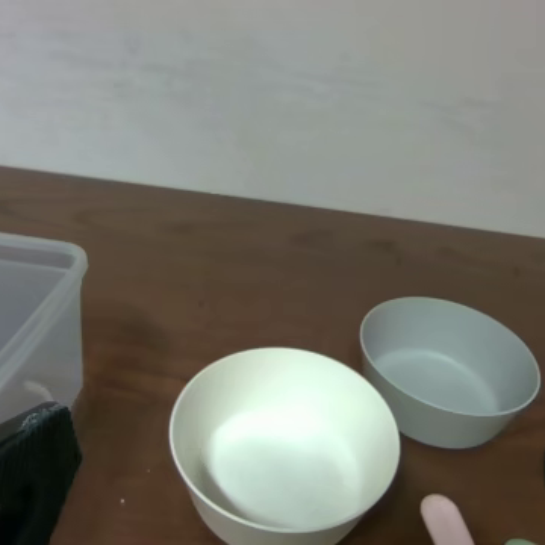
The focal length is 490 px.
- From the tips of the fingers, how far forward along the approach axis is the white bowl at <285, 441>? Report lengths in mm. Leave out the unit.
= 158
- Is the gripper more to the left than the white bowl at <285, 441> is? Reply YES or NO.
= NO.
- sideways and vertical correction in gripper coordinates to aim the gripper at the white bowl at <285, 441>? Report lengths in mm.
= left 12; down 149
